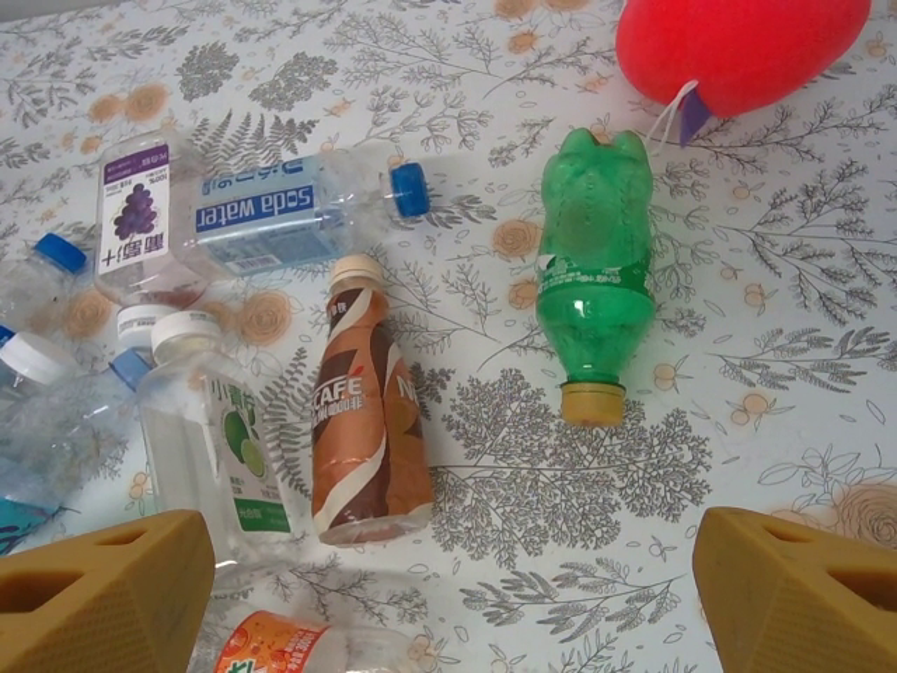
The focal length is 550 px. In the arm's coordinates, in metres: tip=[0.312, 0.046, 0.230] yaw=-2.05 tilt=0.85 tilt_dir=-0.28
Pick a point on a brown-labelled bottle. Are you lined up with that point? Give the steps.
Brown-labelled bottle: at (372, 497)
Spot straight below the gripper: (541, 546)
Error right in the picture ≈ -0.071 m
Error up in the picture ≈ 0.022 m
Picture right, in the arm's axes = (cos(yaw), sin(yaw)) = (cos(-2.05), sin(-2.05)) = (-0.461, -0.887)
Picture up, in the arm's axes = (-sin(yaw), cos(yaw)) = (0.887, -0.461)
Move = error right * picture right + error up * picture up = -0.071 * (-0.461, -0.887) + 0.022 * (0.887, -0.461) = (0.052, 0.053) m
Target = tip + move = (0.312, 0.046) + (0.052, 0.053) = (0.364, 0.099) m
Length of the move = sqrt(0.052^2 + 0.053^2) = 0.074 m
Lined up (within 0.02 m)? 0.074 >= 0.02, so no
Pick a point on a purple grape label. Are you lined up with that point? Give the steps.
Purple grape label: at (147, 160)
Spot straight below the gripper: (541, 546)
Error right in the picture ≈ -0.256 m
Error up in the picture ≈ 0.254 m
Picture right, in the arm's axes = (cos(yaw), sin(yaw)) = (cos(-2.05), sin(-2.05)) = (-0.461, -0.887)
Picture up, in the arm's axes = (-sin(yaw), cos(yaw)) = (0.887, -0.461)
Move = error right * picture right + error up * picture up = -0.256 * (-0.461, -0.887) + 0.254 * (0.887, -0.461) = (0.343, 0.110) m
Target = tip + move = (0.312, 0.046) + (0.343, 0.110) = (0.655, 0.156) m
Length of the move = sqrt(0.343^2 + 0.110^2) = 0.360 m
Lined up (within 0.02 m)? 0.360 >= 0.02, so no
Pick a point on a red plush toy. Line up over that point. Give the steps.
Red plush toy: at (749, 52)
Spot straight below the gripper: (541, 546)
Error right in the picture ≈ 0.125 m
Error up in the picture ≈ 0.234 m
Picture right, in the arm's axes = (cos(yaw), sin(yaw)) = (cos(-2.05), sin(-2.05)) = (-0.461, -0.887)
Picture up, in the arm's axes = (-sin(yaw), cos(yaw)) = (0.887, -0.461)
Move = error right * picture right + error up * picture up = 0.125 * (-0.461, -0.887) + 0.234 * (0.887, -0.461) = (0.150, -0.219) m
Target = tip + move = (0.312, 0.046) + (0.150, -0.219) = (0.462, -0.173) m
Length of the move = sqrt(0.150^2 + (-0.219)^2) = 0.265 m
Already lined up (within 0.02 m)? 0.265 >= 0.02, so no
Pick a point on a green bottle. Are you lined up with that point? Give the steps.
Green bottle: at (596, 302)
Spot straight below the gripper: (541, 546)
Error right in the picture ≈ 0.037 m
Error up in the picture ≈ 0.111 m
Picture right, in the arm's axes = (cos(yaw), sin(yaw)) = (cos(-2.05), sin(-2.05)) = (-0.461, -0.887)
Picture up, in the arm's axes = (-sin(yaw), cos(yaw)) = (0.887, -0.461)
Move = error right * picture right + error up * picture up = 0.037 * (-0.461, -0.887) + 0.111 * (0.887, -0.461) = (0.081, -0.084) m
Target = tip + move = (0.312, 0.046) + (0.081, -0.084) = (0.393, -0.038) m
Length of the move = sqrt(0.081^2 + (-0.084)^2) = 0.117 m
Lined up (within 0.02 m)? 0.117 >= 0.02, so no
